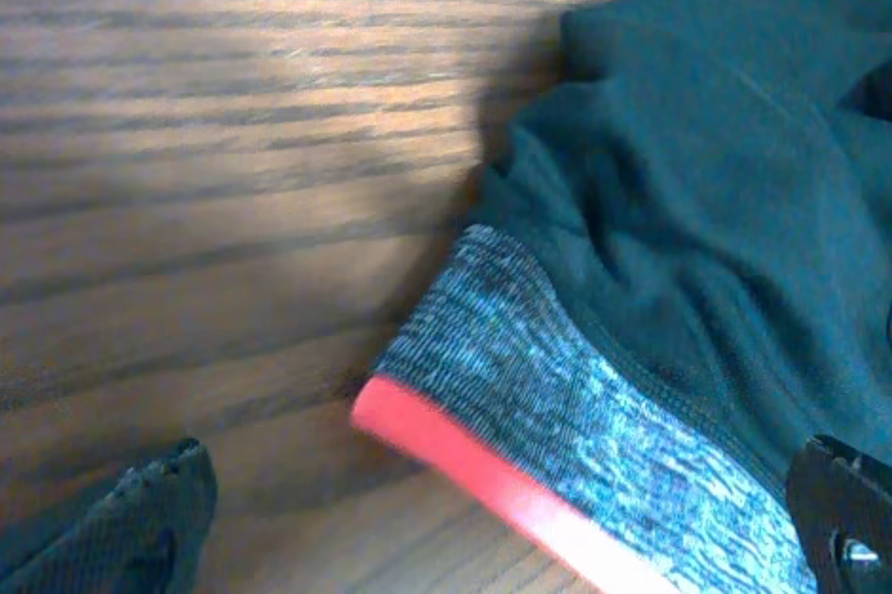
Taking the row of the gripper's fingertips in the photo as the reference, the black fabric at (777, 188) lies above it.
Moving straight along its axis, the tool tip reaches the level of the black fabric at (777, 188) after 10.0 cm.
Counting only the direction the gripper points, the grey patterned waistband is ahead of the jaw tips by 3.5 cm.
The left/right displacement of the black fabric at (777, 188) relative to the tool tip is 8.1 cm to the right.
